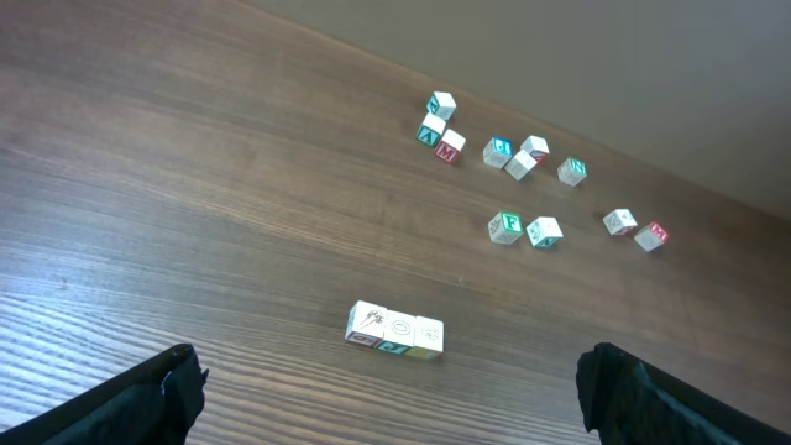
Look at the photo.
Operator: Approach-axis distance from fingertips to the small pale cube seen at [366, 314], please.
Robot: Only counting the approach direction, the small pale cube seen at [366, 314] is forward of the fingertip plane by 0.224 m.
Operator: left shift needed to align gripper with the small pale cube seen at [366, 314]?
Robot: yes
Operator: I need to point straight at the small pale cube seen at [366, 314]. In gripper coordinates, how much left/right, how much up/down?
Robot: In the end effector's frame, pointing the fingers straight at the small pale cube seen at [366, 314] calls for a shift of 0.027 m left and 0.165 m down.
